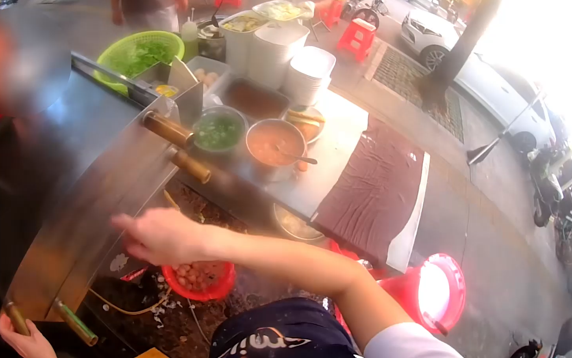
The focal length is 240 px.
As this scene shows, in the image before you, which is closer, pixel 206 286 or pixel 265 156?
pixel 265 156

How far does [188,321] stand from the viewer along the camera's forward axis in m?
1.14

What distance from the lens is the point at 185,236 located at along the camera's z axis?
0.25 m

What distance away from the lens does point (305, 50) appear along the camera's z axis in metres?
0.83

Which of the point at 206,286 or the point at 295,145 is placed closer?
the point at 295,145

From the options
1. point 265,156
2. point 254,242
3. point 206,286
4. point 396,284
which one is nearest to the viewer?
point 254,242

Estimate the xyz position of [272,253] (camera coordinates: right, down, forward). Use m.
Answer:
(-0.016, 0.091, 0.286)

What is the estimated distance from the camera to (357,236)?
28.68 inches

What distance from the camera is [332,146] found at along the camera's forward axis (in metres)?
0.89

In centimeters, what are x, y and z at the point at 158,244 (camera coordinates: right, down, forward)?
(-14.7, 7.6, 24.5)

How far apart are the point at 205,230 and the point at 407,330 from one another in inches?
10.13

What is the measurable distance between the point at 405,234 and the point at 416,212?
0.12 meters

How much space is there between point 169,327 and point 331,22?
15.539 ft

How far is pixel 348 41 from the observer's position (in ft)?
10.38

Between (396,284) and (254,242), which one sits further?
(396,284)

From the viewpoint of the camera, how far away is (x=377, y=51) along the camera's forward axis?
138.06 inches

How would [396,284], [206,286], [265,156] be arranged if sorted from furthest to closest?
1. [206,286]
2. [396,284]
3. [265,156]

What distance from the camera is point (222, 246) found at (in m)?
0.27

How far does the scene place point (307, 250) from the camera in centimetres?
31.8

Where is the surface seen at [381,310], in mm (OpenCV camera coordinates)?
(117, 156, 244)

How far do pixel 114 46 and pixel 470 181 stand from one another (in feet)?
11.78

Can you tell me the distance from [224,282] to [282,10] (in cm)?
117.0

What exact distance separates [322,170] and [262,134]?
24.5cm
